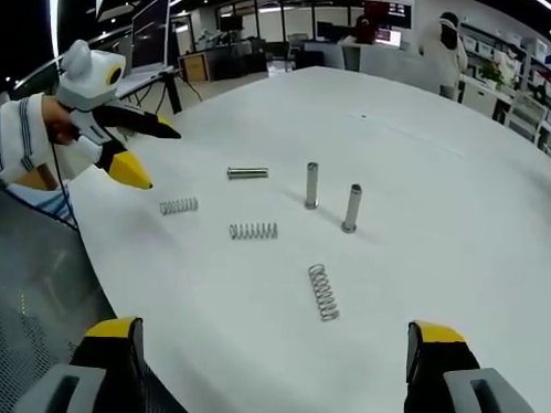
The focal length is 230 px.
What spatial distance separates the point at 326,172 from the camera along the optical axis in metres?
0.339

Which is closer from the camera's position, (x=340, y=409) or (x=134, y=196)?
(x=340, y=409)

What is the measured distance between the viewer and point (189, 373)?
0.150 m

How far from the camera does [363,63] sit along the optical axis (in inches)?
40.30

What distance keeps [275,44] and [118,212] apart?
214.70 inches

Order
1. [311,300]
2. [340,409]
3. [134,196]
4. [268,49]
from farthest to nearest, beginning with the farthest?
[268,49] > [134,196] > [311,300] > [340,409]

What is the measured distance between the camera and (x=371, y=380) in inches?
5.40

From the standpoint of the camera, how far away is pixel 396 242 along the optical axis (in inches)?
9.32

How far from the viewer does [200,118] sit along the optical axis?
56.2cm

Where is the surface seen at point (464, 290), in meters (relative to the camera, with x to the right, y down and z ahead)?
(0.205, 0.086, 0.179)

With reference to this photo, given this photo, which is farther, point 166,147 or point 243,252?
point 166,147

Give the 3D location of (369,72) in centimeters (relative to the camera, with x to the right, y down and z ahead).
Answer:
(49.8, -72.1, 103.0)

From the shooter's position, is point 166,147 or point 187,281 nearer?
point 187,281

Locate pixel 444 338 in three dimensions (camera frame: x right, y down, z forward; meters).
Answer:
(0.069, 0.051, 0.064)

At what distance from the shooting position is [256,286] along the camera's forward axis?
0.698 ft

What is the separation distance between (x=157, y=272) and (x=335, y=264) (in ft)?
0.630

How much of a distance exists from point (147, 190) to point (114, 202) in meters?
0.068

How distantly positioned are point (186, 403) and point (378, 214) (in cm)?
28.6

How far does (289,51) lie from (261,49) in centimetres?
62.9

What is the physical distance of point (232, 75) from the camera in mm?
4312

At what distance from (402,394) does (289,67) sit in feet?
16.749

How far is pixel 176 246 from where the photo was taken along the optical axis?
255 millimetres

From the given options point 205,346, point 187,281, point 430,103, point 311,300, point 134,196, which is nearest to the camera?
point 205,346
